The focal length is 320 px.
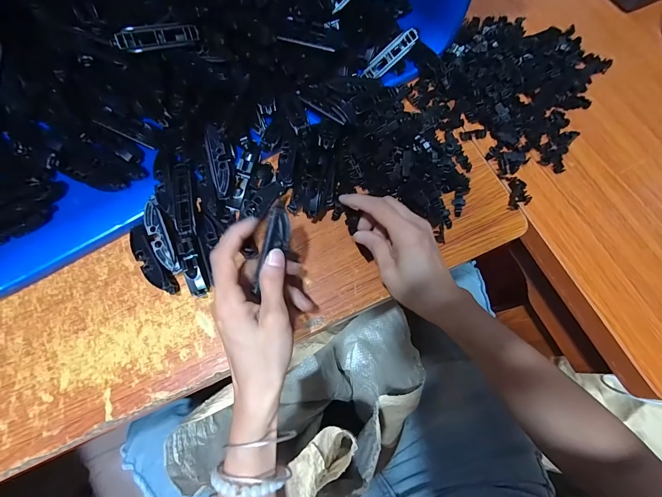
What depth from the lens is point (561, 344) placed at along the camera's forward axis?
1.393 feet

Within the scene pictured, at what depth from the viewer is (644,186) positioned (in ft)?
1.261

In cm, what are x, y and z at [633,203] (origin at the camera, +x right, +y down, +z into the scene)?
(35.1, -5.2, 37.5)

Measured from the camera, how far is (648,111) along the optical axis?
0.419 metres

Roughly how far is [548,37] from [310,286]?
17.85 inches

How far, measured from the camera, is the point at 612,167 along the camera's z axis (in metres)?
0.392

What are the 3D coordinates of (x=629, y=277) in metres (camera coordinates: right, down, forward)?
(0.320, 0.031, 0.347)

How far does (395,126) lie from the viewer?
0.349 metres

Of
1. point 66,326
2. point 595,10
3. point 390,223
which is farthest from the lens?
point 595,10

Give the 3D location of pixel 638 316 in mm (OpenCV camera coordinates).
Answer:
(316, 69, 333)

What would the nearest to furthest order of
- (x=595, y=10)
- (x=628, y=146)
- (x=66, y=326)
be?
(x=66, y=326)
(x=628, y=146)
(x=595, y=10)

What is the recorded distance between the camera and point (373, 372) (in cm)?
56.5

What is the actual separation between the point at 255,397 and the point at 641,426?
55.1 centimetres

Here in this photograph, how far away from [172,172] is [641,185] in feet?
1.745

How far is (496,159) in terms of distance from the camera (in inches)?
15.00

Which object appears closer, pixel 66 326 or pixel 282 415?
pixel 66 326

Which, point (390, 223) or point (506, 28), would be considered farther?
point (506, 28)

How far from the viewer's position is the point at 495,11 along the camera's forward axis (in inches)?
18.42

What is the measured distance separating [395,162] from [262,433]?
0.278 meters

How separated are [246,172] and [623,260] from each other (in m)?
0.420

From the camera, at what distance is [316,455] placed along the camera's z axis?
32.4 cm

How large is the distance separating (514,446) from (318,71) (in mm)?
484

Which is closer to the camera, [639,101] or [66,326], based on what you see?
[66,326]
